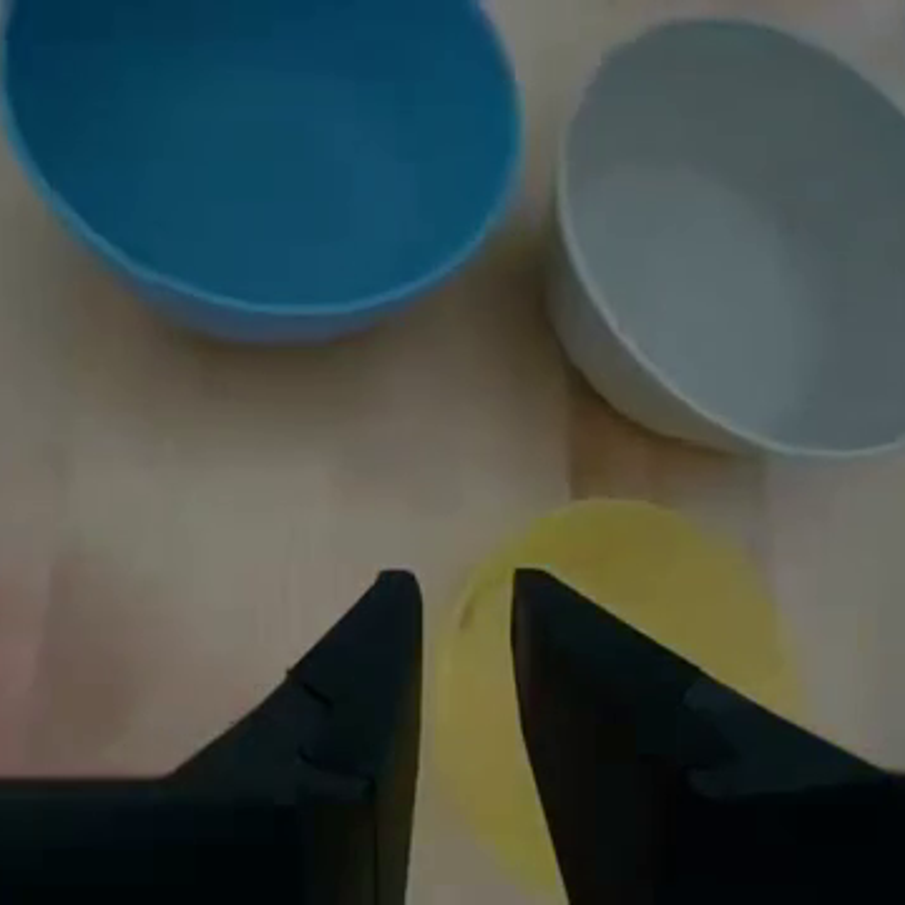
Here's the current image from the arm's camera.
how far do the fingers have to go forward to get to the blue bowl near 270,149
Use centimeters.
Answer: 22.9 centimetres
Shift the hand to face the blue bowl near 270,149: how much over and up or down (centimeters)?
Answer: left 6.0 centimetres, up 6.1 centimetres
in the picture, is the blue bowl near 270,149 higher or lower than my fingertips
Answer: higher
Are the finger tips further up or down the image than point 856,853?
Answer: up
